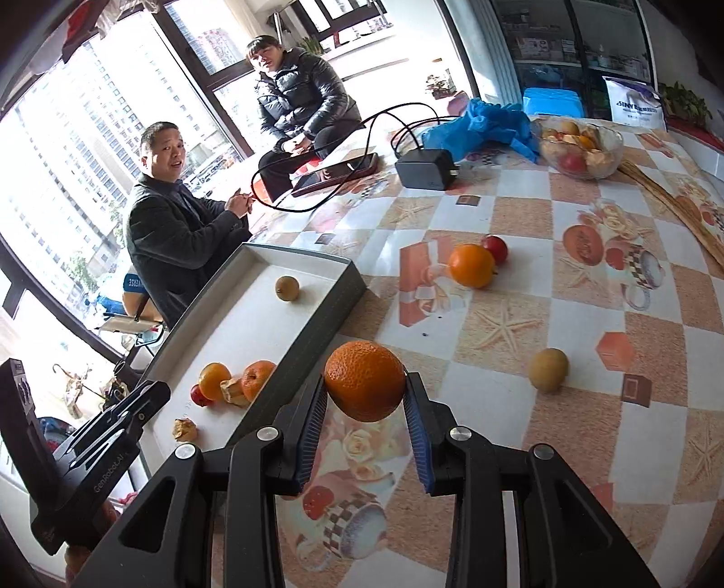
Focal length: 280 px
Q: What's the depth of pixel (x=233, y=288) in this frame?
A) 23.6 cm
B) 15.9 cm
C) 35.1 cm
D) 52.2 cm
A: C
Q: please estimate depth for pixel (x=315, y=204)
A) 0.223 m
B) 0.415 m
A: B
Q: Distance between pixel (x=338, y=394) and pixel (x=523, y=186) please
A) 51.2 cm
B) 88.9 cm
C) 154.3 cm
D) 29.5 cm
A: D
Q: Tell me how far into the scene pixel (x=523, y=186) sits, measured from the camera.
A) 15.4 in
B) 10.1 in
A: B
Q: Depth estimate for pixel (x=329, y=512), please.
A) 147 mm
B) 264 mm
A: A
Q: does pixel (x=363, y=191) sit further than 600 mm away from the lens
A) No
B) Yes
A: A
